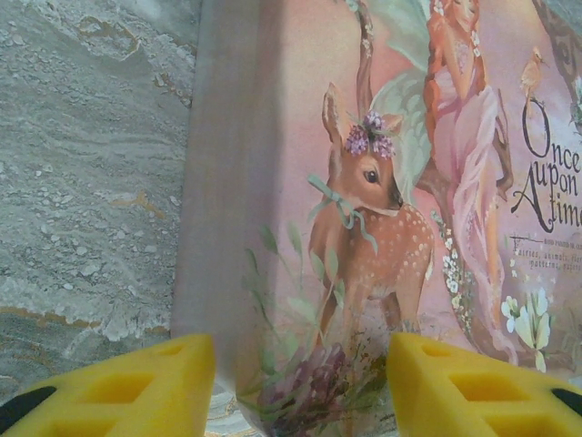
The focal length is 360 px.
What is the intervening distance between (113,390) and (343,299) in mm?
54

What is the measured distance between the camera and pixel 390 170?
0.101m

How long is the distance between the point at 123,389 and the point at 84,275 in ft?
0.236

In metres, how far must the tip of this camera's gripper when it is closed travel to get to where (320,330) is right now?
0.015

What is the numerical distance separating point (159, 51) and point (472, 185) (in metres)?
0.138

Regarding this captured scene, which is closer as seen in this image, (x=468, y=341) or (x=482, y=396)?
(x=482, y=396)

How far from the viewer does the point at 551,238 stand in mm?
155

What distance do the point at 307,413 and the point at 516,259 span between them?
0.106 metres

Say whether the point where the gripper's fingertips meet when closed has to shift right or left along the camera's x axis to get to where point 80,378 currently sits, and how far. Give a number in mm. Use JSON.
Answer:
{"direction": "left", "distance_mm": 42}

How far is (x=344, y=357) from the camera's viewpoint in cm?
8.6

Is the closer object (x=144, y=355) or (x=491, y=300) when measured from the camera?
(x=144, y=355)

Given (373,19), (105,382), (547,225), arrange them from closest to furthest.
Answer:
(105,382) < (373,19) < (547,225)

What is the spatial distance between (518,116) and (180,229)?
0.490 feet

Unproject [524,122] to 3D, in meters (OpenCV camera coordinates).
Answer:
(0.100, -0.041, 0.151)

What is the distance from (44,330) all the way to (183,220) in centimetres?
6.1

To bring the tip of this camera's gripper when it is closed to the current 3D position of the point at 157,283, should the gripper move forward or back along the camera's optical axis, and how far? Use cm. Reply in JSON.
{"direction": "forward", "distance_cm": 5.2}

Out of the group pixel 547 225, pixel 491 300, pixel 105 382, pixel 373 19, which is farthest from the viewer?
pixel 547 225

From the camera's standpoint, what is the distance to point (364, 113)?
0.318 ft

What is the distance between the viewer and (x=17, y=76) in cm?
12.5

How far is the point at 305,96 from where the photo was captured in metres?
0.086

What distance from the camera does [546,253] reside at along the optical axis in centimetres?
15.1

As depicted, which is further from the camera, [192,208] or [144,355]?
[192,208]

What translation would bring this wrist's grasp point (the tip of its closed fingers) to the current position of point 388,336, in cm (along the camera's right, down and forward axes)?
(2.5, -0.3, 0.2)

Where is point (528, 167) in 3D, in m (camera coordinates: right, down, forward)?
(0.101, -0.022, 0.149)

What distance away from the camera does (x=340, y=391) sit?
3.32 inches

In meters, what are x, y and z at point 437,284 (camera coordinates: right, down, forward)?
(0.046, 0.020, 0.109)

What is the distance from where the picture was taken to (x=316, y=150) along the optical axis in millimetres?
86
